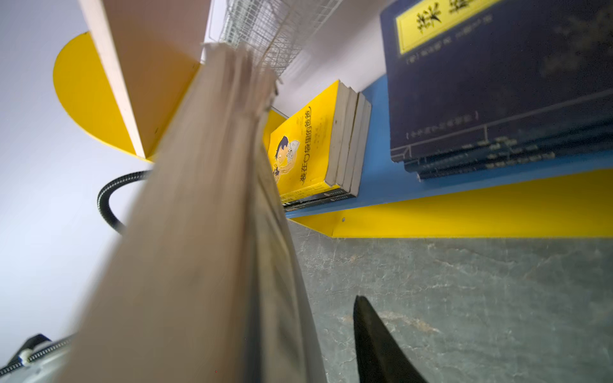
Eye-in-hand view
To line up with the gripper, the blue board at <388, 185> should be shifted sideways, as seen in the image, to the left.
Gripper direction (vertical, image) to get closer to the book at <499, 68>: up.
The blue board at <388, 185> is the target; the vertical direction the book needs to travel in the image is down.
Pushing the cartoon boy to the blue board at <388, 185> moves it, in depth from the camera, closer
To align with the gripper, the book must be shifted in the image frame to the left.
